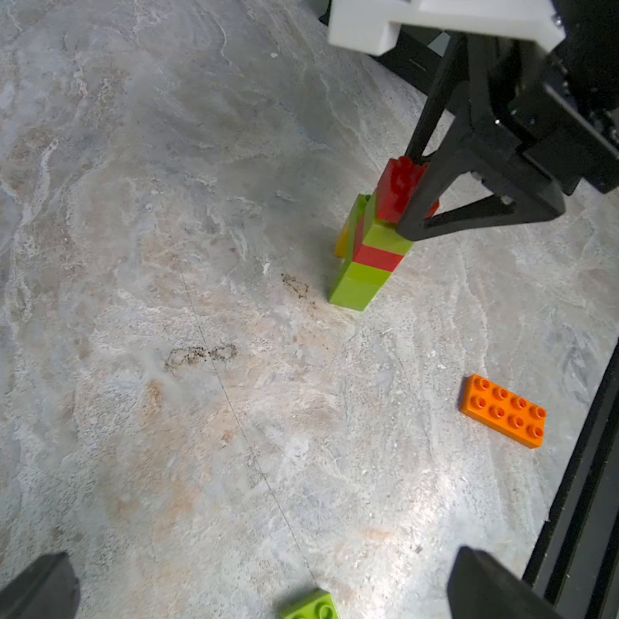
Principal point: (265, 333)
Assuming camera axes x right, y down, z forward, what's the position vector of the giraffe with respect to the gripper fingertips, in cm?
(7.9, -11.1, 19.3)
